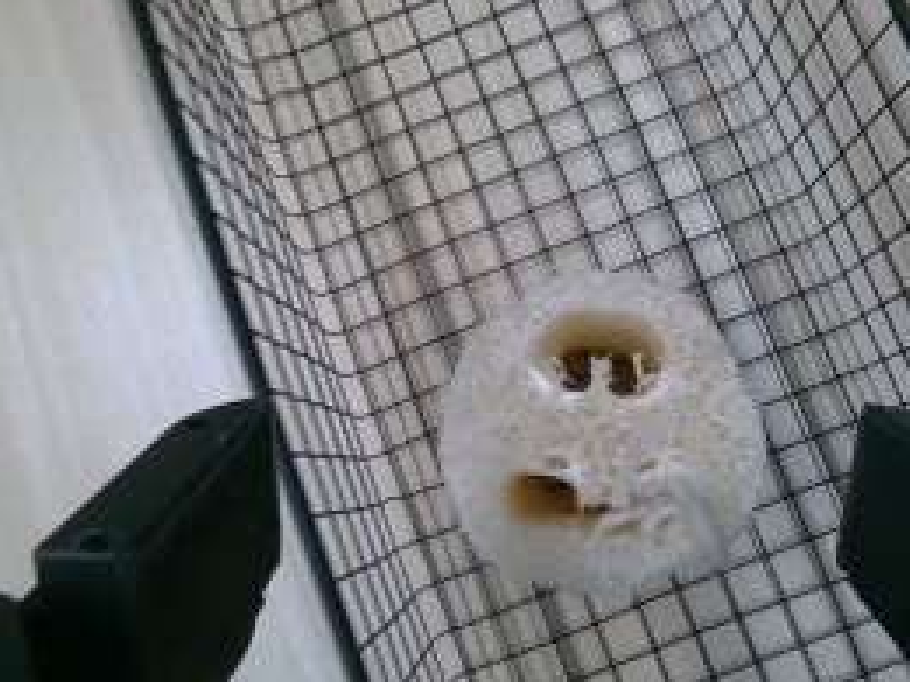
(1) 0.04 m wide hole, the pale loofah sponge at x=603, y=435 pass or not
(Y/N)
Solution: N.
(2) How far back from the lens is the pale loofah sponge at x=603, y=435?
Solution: The camera is 14.1 cm from the pale loofah sponge at x=603, y=435.
